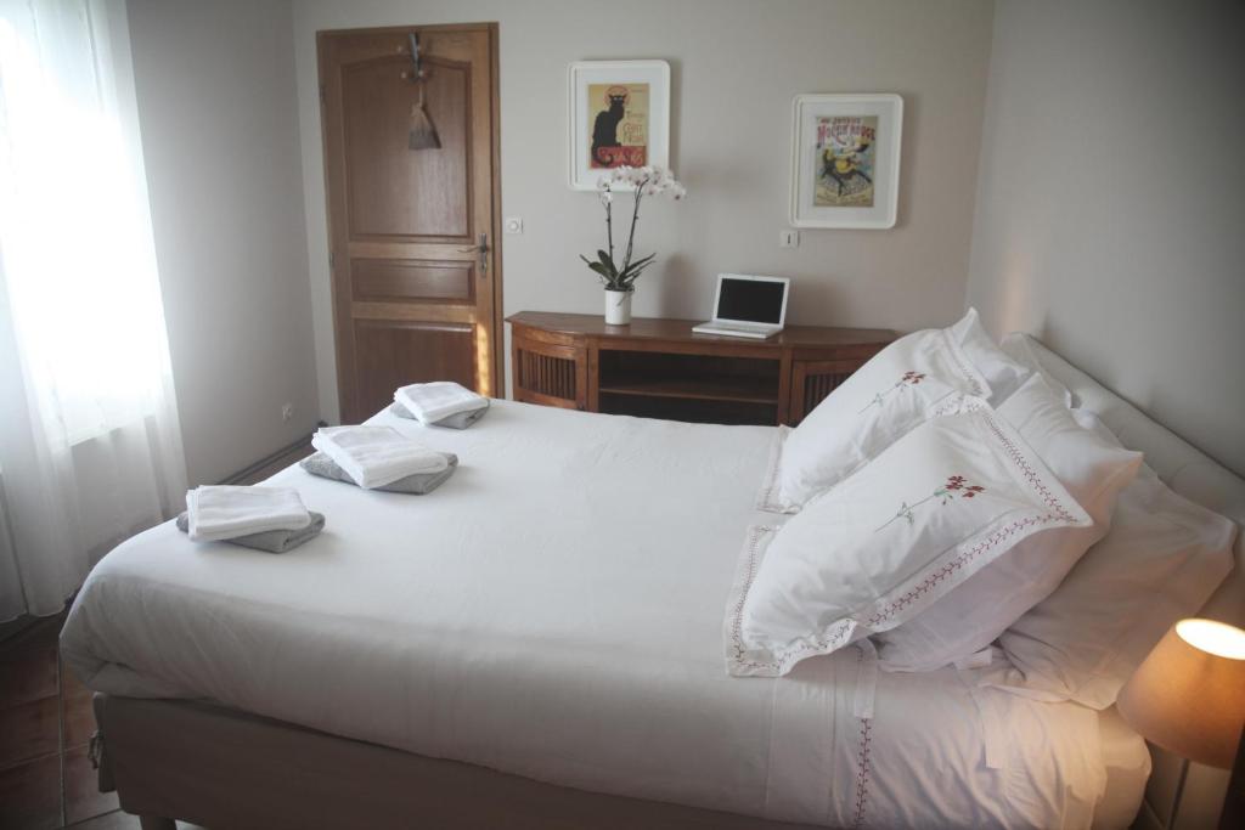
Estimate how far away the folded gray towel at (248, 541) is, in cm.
186.1
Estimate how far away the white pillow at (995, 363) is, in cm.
218.9
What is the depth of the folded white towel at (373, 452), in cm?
227.7
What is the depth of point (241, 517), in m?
1.904
